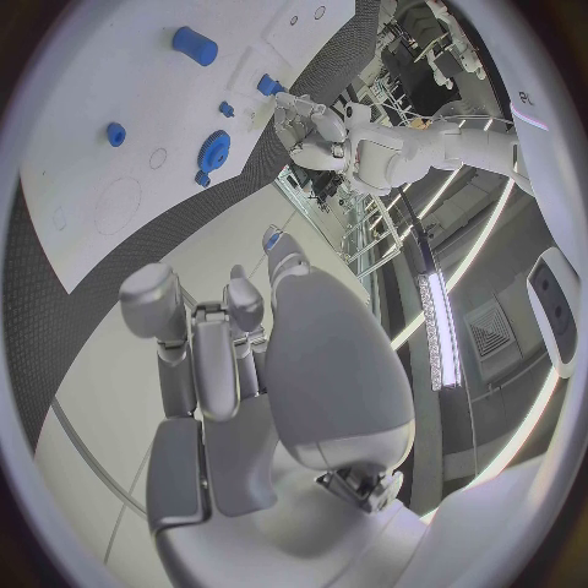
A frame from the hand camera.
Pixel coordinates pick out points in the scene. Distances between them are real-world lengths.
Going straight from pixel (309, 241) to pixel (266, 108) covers 950 mm.
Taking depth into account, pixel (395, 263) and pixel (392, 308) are 655 mm apart.
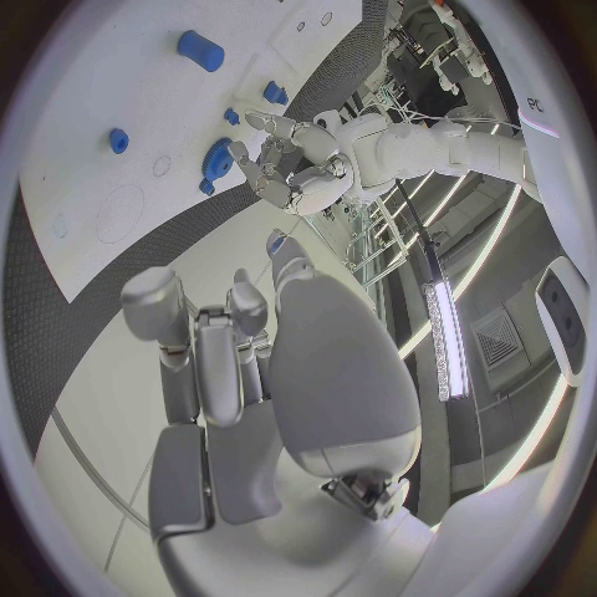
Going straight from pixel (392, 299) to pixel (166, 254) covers 2757 mm.
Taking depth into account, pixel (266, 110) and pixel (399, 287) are 2703 mm apart.
